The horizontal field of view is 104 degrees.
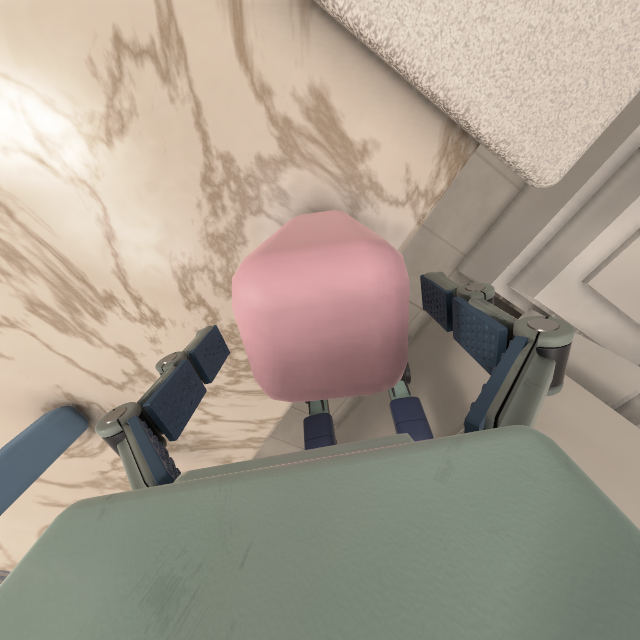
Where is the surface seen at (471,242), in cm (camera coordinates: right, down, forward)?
(66.0, -33.7, 108.7)

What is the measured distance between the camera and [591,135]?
19.9 centimetres

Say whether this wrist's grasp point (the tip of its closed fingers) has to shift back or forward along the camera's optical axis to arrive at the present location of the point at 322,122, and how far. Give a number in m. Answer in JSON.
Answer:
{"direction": "forward", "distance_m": 0.047}

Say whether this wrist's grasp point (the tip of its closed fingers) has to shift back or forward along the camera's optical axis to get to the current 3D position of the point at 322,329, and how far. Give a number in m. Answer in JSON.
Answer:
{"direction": "back", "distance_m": 0.089}

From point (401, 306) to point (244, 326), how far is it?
0.176 feet

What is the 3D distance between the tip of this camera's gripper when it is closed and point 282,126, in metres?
0.177

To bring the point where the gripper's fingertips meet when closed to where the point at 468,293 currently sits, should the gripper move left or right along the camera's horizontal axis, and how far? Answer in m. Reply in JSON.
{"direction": "right", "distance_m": 0.072}

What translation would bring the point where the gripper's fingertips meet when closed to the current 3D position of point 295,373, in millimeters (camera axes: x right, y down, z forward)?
(-8, 22, -81)

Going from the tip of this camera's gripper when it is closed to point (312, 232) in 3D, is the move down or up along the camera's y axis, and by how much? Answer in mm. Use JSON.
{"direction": "up", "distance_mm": 35}

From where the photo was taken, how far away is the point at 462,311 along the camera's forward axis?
0.370 ft

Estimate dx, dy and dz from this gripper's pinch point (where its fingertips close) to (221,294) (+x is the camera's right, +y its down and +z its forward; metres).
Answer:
(-0.113, -0.027, 0.118)

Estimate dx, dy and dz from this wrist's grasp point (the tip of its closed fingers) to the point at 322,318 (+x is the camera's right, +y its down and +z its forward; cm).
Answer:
(0.2, 0.2, -9.1)

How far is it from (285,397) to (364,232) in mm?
70

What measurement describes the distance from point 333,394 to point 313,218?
128mm

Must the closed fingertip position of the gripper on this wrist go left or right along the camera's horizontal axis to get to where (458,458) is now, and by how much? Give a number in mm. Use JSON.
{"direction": "right", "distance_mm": 23}

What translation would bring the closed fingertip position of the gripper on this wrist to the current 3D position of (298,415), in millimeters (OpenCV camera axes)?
(-132, 594, 1377)

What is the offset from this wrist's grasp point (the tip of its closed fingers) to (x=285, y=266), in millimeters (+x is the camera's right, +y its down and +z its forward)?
(-10, -14, -92)

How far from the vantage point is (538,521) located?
0.030 m

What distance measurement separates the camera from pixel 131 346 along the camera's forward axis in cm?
32.0

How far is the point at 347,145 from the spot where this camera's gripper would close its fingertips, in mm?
166
